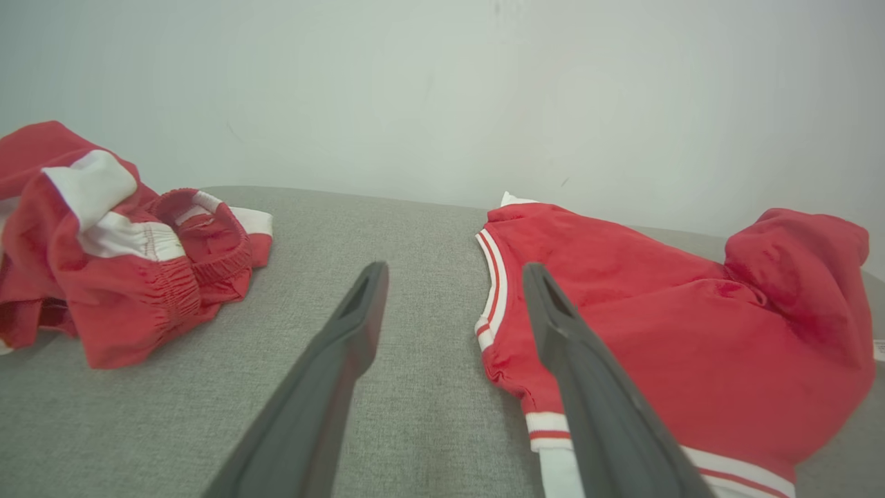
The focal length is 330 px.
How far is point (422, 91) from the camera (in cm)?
52.3
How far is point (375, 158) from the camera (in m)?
0.574
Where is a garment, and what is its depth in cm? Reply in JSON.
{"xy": [127, 258], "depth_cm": 16.8}
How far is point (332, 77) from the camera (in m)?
0.508
